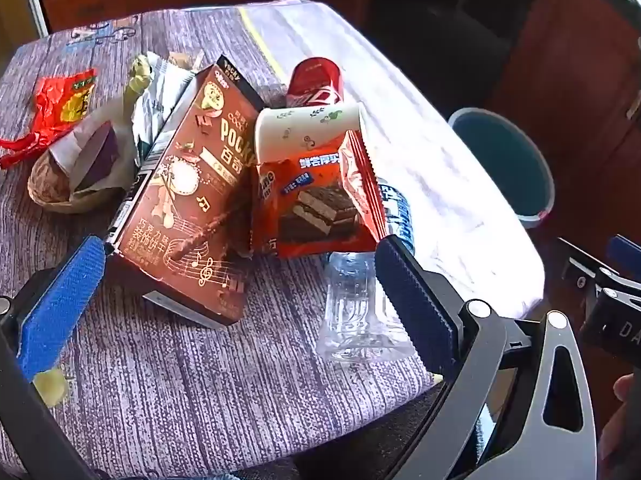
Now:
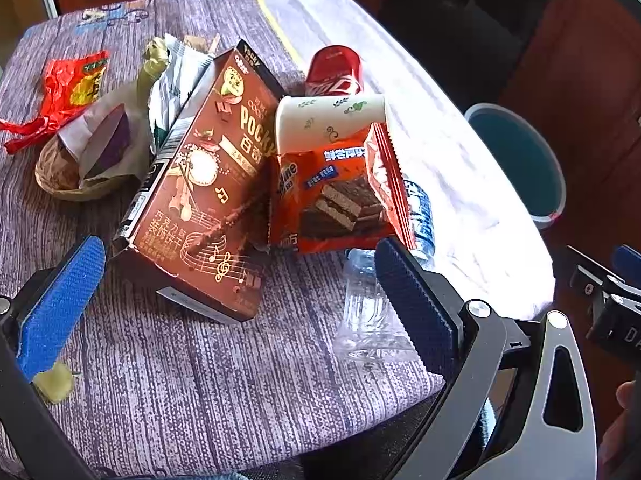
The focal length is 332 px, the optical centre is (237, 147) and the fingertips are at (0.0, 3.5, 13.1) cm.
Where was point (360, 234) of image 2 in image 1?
[336, 237]
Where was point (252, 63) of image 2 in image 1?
[232, 77]
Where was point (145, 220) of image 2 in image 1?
[129, 228]
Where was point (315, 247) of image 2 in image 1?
[293, 251]
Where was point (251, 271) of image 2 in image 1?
[234, 276]
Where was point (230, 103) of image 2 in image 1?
[210, 116]
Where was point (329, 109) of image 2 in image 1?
[306, 119]
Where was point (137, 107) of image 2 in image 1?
[124, 122]
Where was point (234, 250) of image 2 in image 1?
[217, 256]
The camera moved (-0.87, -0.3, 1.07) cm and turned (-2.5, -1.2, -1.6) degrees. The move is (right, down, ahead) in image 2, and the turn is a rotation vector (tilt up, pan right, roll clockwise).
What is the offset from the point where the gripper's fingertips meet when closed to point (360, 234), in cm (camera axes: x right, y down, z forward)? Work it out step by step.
Match in image 1: (336, 237)
Lens distortion: too large to triangulate
Estimated depth ≈ 17.4 cm
Right of the camera ≈ 6.9 cm
Down from the camera ≈ 4.9 cm
From the fingertips = (right, down, depth) - fingertips = (6.9, 4.9, 17.4) - (0.0, 3.5, 13.1) = (6.9, 1.4, 4.3) cm
Between the fingers? no
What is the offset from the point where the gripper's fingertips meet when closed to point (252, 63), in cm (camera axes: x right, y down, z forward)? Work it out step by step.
Match in image 1: (232, 77)
Lens distortion: small
With the camera's turn undone = (232, 77) rotated by (2.5, 1.2, 1.6) degrees = (241, 62)
Parallax in x = 241 - 252 = -11 px
Pixels from centre = 241 - 237 = 4 px
Depth = (focal length × move right - pixels from centre × move ahead) / parallax = (332 × (-0.87) - 4 × 1.07) / (-11) = (-288.84 - 4.28) / (-11) = -293.12 / (-11) = 26.6 cm
Right of the camera ≈ 1.2 cm
Down from the camera ≈ -6.9 cm
From the fingertips = (right, down, depth) - fingertips = (1.2, -6.9, 26.6) - (0.0, 3.5, 13.1) = (1.2, -10.4, 13.5) cm
Between the fingers? no
